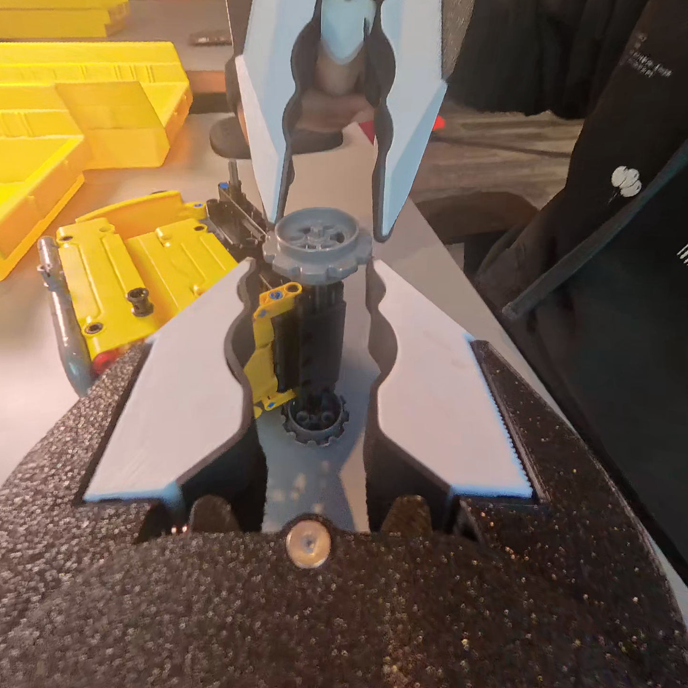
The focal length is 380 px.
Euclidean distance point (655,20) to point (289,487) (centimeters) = 31.3
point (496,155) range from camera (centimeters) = 219.8
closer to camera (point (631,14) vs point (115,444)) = point (115,444)
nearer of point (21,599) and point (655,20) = point (21,599)
